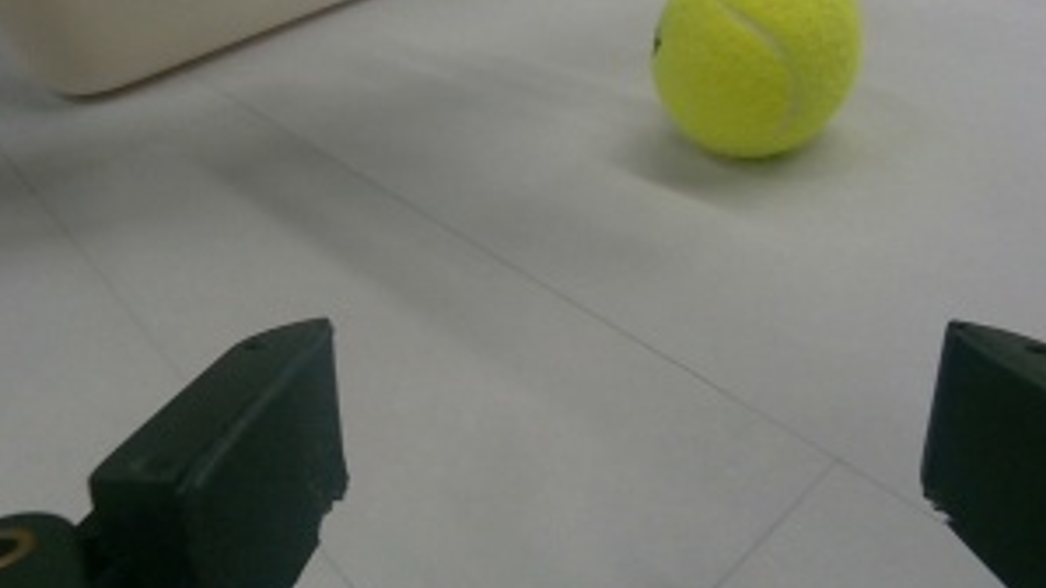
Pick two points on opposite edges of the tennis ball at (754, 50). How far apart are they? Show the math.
Actual size ≈ 6.1 cm
Edge pixels: (655, 50), (858, 50)
Apparent size = 858 - 655 = 203 px
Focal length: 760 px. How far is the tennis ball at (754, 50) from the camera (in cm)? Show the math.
Depth = focal length × actual size / apparent size = 760 × 6.1 / 203 = 22.8 cm
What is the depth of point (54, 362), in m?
0.221
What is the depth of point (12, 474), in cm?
19.0
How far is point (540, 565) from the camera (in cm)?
15.5
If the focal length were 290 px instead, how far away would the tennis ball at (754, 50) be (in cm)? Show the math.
Depth = focal length × actual size / apparent size = 290 × 6.1 / 203 = 8.7 cm
